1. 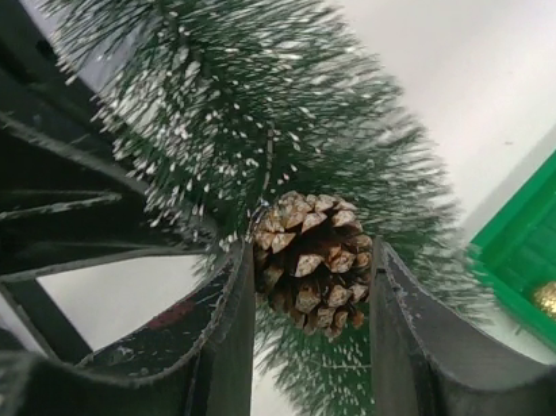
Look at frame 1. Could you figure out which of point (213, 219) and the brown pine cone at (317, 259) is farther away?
point (213, 219)
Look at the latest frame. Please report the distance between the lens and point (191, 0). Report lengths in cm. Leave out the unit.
13.2
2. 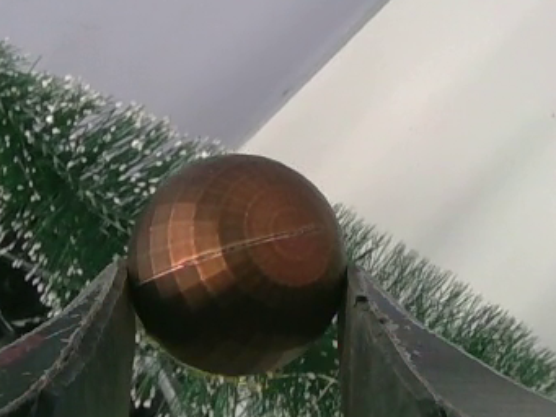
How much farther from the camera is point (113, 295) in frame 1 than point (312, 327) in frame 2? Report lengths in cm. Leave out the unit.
35.2
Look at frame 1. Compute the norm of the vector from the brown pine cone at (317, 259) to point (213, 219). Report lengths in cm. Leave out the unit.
5.1
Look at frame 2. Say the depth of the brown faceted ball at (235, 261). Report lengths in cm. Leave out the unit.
12.7
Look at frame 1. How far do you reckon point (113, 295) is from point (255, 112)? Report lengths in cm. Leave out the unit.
38.1
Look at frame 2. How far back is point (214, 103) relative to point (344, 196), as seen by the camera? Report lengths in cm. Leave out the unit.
14.5
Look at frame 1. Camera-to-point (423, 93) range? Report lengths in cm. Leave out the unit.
51.9
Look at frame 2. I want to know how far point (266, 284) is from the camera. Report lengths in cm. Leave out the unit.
12.7
